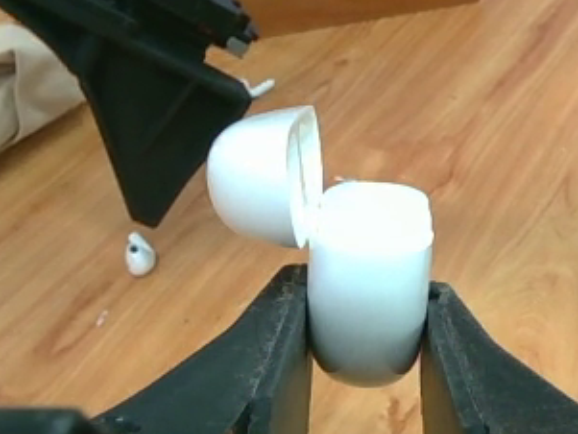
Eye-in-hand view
point <118, 47> ↔ point <154, 37> distance (centimeters):
1.4
point <310, 300> distance from viewpoint (centimeters):
12.3
point <194, 146> z-depth (centimeters):
32.1
camera range gap point <16, 239> over point <154, 37> (centimeters):
12.3
point <187, 248> distance to camera (centimeters):
40.0
